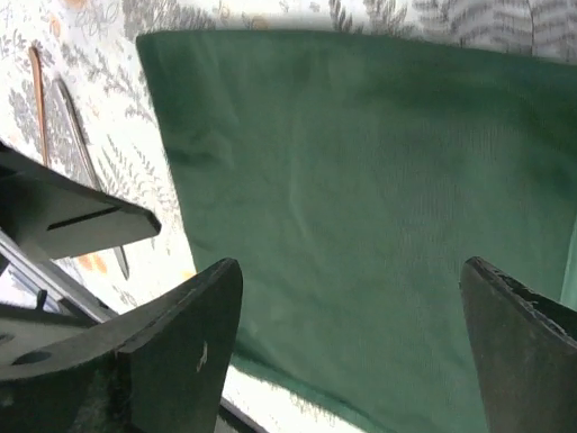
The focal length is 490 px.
- gripper lateral delta to the knife at (62, 86): left: 23.1 cm
- fingertip plane to the cloth at (382, 156): 7.3 cm
- the knife at (62, 86) camera distance: 38.3 cm
- sideways offset of the cloth at (382, 156) from fingertips: right: 1.4 cm
